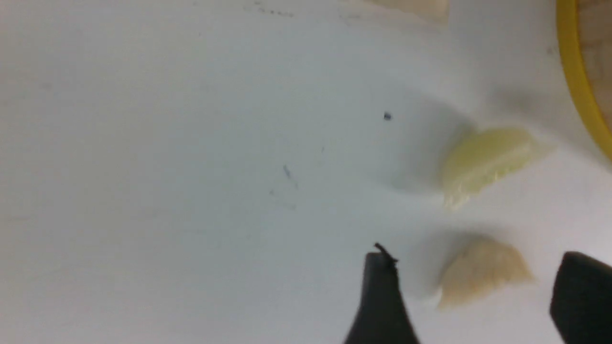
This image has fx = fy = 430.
**Question:** Quick one: depth of the cream dumpling at column 480, row 270 in m? No need to be exact.
**Answer:** Roughly 0.24 m.

**Question:** Determine whether the cream dumpling at column 480, row 270 is narrower than 0.068 m. (Y/N)
**Answer:** Y.

**Question:** I'd like the real length of the cream dumpling at column 480, row 270, please. Measure in m. No need to be exact.
**Answer:** 0.05 m or so.

